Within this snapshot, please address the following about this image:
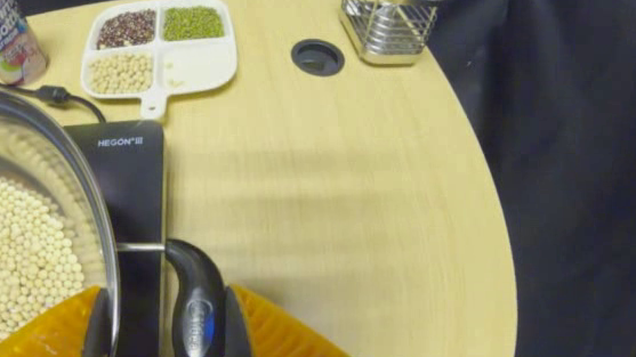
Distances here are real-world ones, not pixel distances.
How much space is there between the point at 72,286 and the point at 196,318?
0.091 metres

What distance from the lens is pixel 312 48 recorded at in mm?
364

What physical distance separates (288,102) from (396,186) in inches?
4.98

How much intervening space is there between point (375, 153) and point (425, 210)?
6.9 centimetres

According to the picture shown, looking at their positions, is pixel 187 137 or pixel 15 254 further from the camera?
pixel 187 137

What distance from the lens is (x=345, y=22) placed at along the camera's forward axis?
37.4 cm

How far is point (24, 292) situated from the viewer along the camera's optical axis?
0.152 metres

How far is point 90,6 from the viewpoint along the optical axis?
0.358 metres

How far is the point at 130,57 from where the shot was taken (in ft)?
1.026

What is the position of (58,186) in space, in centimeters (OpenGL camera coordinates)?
(-13.8, -0.7, -16.3)

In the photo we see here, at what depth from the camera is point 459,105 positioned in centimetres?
36.1

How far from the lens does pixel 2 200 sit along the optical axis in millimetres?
170

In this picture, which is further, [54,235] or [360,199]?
[360,199]

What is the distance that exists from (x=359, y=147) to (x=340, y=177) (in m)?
0.036

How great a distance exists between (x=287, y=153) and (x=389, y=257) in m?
0.125

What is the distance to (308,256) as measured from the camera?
0.264 meters

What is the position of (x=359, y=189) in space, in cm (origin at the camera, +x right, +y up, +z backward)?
(3.4, -1.0, -29.7)

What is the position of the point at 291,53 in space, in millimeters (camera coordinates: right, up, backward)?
(-19, 141, -354)

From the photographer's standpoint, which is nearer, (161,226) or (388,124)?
(161,226)

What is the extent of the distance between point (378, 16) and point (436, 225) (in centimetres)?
20.9

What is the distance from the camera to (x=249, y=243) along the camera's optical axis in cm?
26.0
